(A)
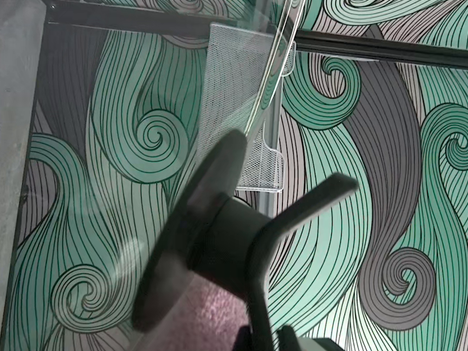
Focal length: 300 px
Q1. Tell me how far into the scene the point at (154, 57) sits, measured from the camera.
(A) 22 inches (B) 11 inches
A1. (A) 22 inches

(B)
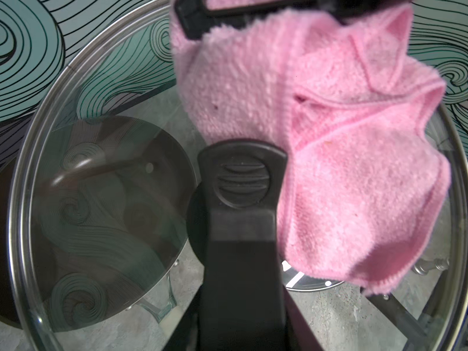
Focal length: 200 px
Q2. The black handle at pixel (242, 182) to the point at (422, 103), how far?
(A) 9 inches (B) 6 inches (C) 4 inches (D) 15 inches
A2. (C) 4 inches

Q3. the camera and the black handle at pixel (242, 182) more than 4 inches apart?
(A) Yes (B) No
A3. (B) No

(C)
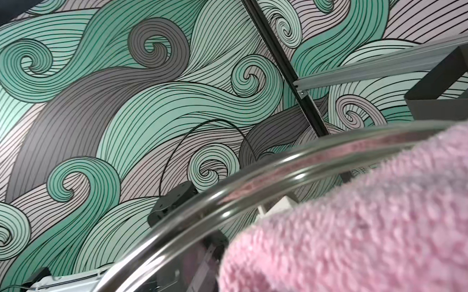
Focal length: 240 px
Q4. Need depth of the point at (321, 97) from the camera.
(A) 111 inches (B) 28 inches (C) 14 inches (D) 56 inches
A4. (B) 28 inches

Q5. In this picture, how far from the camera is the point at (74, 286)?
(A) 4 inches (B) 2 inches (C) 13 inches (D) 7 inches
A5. (C) 13 inches

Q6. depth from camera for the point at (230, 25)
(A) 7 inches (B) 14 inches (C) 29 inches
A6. (C) 29 inches

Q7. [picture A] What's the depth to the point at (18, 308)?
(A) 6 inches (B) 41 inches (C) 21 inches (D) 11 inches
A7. (C) 21 inches

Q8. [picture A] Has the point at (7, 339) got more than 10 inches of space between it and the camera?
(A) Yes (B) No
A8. (A) Yes

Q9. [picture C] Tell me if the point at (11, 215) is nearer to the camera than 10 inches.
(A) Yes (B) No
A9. (B) No

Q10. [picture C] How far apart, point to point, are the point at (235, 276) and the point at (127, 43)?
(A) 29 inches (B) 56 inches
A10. (A) 29 inches

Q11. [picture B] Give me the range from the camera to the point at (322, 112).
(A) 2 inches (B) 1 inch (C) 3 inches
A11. (C) 3 inches

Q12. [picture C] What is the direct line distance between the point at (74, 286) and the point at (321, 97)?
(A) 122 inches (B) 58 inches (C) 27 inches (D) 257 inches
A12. (C) 27 inches

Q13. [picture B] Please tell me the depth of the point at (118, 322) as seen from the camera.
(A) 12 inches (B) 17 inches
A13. (A) 12 inches

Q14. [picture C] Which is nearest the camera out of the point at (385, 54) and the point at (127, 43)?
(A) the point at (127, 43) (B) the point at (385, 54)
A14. (B) the point at (385, 54)

